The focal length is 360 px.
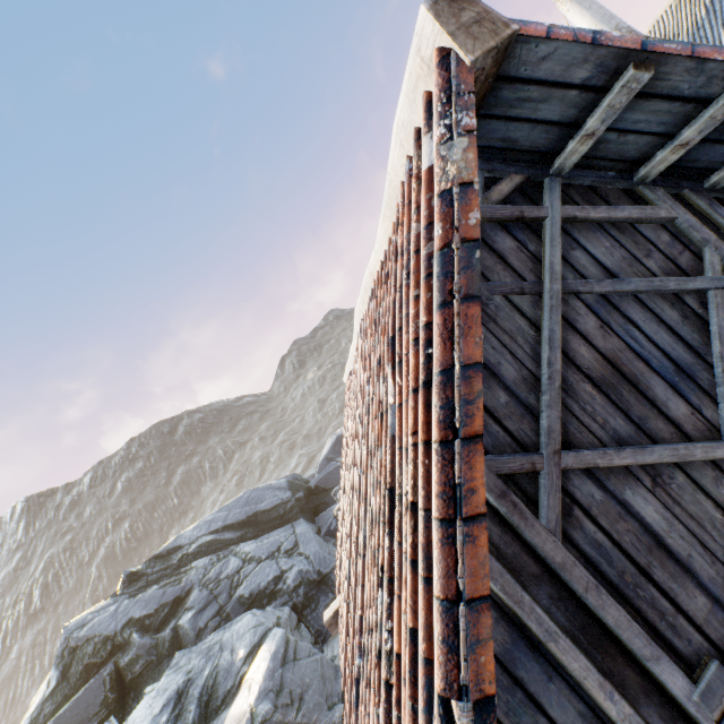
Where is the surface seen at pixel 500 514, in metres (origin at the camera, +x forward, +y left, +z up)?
(1.66, -0.64, -0.70)

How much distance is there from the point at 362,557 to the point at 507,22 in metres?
3.39

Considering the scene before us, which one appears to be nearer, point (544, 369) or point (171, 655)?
point (544, 369)

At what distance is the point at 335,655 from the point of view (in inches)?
463

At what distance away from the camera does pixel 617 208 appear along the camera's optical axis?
81.7 inches

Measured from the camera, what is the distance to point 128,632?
14.5 metres

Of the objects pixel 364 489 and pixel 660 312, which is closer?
pixel 660 312

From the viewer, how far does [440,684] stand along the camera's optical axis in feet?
3.12

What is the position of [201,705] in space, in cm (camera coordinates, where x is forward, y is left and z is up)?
(938, 415, -889)

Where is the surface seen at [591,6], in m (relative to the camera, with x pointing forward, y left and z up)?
(13.87, -8.78, 13.63)

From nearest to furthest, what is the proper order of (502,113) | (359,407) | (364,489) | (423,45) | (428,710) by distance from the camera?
(428,710) → (423,45) → (502,113) → (364,489) → (359,407)

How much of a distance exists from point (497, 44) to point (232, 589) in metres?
18.1

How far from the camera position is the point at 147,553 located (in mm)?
69312

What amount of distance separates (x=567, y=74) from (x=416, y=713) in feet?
8.45

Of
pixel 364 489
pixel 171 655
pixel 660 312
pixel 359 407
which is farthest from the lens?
pixel 171 655

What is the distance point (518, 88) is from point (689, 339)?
62.2 inches

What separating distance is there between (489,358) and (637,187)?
4.77ft

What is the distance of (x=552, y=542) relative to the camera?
162 cm

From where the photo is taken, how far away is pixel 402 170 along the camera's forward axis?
2113 mm

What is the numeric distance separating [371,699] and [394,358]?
75.0 inches

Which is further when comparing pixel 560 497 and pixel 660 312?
pixel 660 312

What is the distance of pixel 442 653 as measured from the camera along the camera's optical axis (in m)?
0.96

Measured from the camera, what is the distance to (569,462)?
171 cm
